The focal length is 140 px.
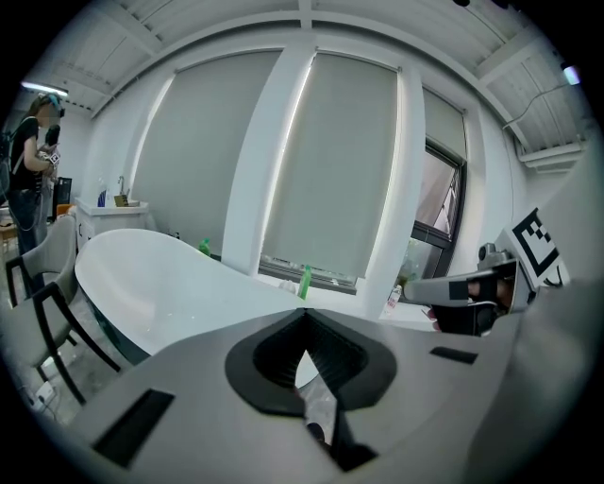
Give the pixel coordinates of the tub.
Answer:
(160, 284)

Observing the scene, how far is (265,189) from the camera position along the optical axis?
785 mm

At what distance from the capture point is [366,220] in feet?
2.915

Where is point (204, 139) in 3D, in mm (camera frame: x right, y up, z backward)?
(-762, 783, -838)

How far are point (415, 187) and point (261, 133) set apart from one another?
95.1 cm

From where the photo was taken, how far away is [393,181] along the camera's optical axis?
0.827m

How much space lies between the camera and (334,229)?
0.911 m

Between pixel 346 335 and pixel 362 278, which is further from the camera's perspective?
pixel 362 278

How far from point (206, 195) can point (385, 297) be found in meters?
1.406

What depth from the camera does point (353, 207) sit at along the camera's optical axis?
0.883m

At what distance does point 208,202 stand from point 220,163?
0.986 feet

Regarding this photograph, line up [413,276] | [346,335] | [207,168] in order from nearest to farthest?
[346,335] < [207,168] < [413,276]

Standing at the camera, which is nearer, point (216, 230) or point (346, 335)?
point (346, 335)

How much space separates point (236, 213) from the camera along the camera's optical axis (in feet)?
2.520

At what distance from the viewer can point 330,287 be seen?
42.04 inches

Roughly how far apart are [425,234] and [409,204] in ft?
1.651

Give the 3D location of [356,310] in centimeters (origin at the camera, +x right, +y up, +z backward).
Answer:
(35.7, -46.8, -85.8)

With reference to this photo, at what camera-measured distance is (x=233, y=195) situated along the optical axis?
754mm
